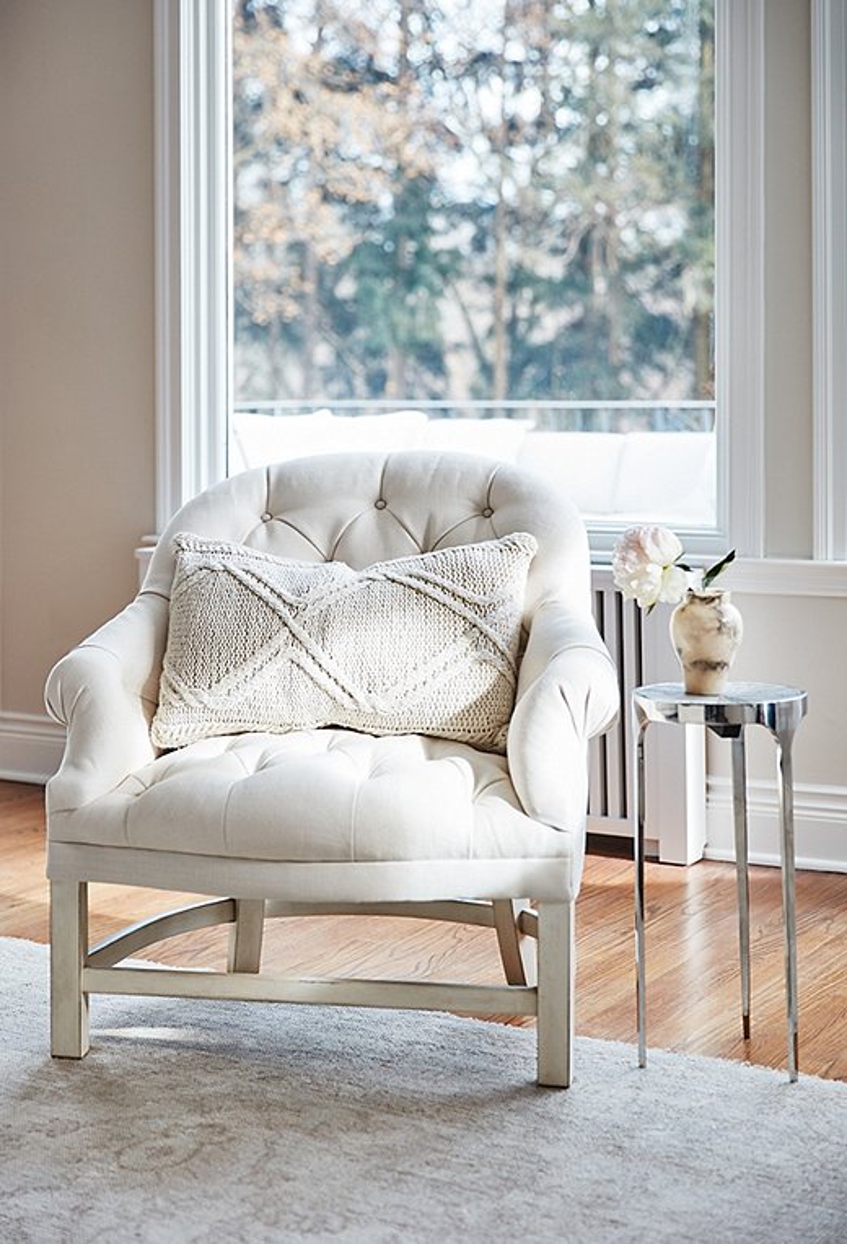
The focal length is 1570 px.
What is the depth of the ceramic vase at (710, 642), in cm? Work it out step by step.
Edge pixels: (709, 589), (709, 695)
Actual span ≈ 15.8 cm
Span in pixels = 695 - 589 = 106 px
Distance = focal length × actual span / span in pixels = 1570 × 15.8 / 106 = 234.0 cm
